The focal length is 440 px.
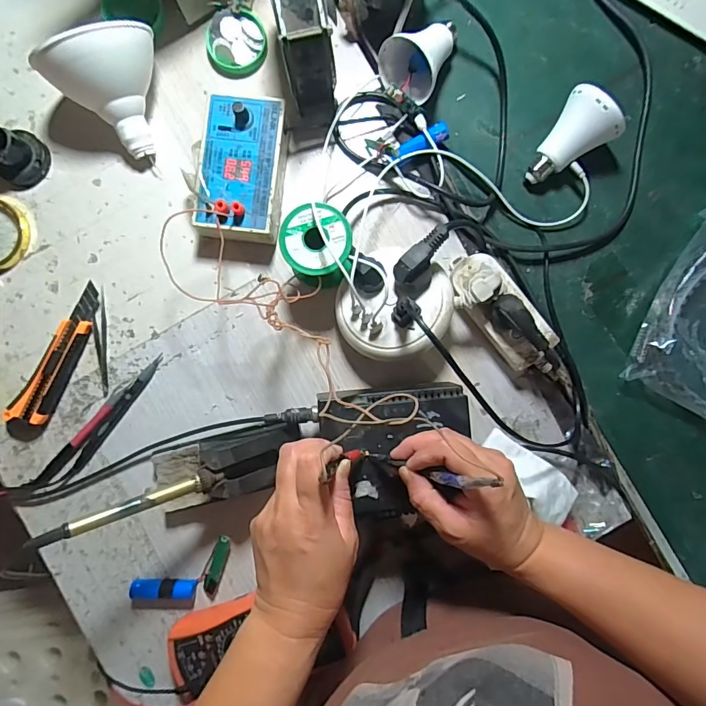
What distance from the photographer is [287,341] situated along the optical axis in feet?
1.58

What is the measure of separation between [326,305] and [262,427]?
0.15 meters

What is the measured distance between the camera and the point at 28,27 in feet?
1.63

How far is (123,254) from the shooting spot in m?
0.49

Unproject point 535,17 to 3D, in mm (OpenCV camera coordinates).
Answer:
(206, -379, 498)

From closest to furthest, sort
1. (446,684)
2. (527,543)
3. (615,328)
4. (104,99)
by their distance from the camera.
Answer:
(446,684), (527,543), (104,99), (615,328)

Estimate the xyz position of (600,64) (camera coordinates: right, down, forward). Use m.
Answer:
(0.273, -0.319, 0.487)

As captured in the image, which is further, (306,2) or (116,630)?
(116,630)

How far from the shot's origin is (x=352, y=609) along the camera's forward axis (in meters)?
0.46

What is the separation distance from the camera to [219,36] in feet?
1.56

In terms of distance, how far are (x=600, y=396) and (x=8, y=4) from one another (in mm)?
792

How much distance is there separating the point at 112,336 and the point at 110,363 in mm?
30

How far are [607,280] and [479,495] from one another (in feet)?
1.02

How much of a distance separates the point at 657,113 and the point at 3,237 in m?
0.73

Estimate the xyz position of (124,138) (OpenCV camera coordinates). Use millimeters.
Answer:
(-238, -224, 460)

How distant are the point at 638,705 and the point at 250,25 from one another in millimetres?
686

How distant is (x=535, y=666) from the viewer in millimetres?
276

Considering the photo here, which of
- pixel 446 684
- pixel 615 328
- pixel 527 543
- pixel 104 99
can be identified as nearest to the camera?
pixel 446 684

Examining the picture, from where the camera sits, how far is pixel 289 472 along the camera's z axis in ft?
1.01

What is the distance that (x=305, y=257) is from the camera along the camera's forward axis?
0.41m

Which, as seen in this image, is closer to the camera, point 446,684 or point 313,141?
point 446,684

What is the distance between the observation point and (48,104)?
494mm

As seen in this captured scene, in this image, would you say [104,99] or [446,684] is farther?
[104,99]
